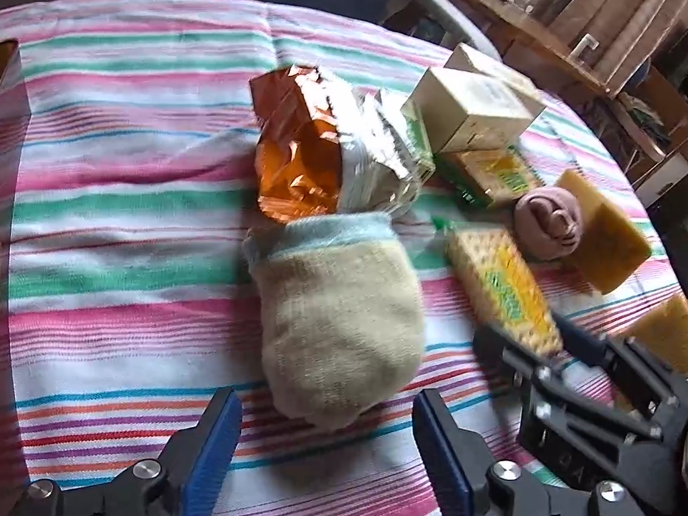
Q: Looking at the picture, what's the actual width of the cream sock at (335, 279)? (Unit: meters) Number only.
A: 0.057
